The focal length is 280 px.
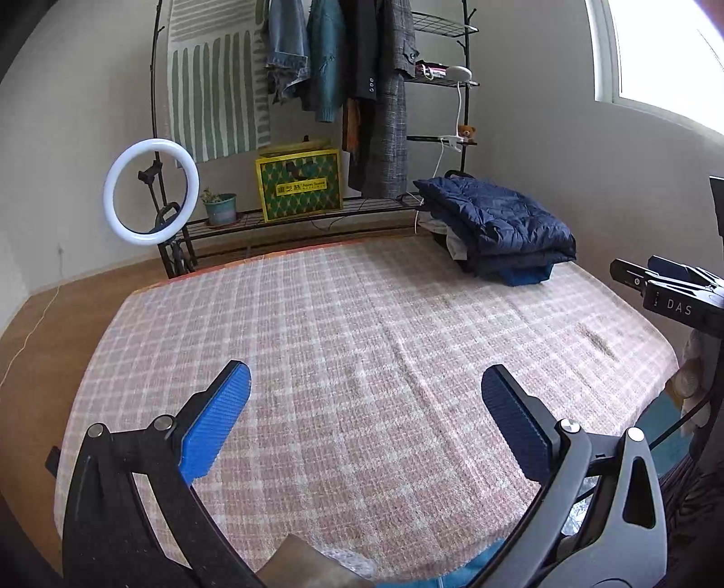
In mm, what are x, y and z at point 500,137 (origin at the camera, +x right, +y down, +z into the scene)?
(813, -863, 1316)

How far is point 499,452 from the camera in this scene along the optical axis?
0.743 ft

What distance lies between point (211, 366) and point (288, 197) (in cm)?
81.6

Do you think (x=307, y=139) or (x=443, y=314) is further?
(x=307, y=139)

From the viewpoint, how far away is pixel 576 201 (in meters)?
0.951

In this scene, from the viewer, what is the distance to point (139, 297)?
510 millimetres

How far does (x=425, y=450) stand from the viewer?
0.794ft

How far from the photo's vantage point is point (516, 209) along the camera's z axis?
522 mm

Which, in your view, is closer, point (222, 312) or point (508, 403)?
point (508, 403)

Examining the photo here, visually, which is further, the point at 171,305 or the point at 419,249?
the point at 419,249

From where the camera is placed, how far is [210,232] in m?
1.006

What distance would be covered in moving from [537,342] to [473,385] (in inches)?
5.69

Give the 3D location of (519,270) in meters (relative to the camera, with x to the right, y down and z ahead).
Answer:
(0.306, -0.027, 0.479)

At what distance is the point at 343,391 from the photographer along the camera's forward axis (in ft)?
1.028

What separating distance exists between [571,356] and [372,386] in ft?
1.002

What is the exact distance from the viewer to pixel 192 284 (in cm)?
54.3

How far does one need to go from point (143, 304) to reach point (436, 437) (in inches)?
24.92

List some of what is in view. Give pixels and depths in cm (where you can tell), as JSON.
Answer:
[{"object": "clothes rack", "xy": [445, 81]}, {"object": "folded dark blue jacket", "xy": [495, 221], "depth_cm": 45.2}, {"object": "checked blanket", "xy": [362, 334], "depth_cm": 39.4}, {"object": "ring light", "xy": [151, 192]}, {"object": "small plant pot", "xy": [220, 209], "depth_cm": 99.7}, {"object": "yellow box", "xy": [299, 184], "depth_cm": 100.2}]
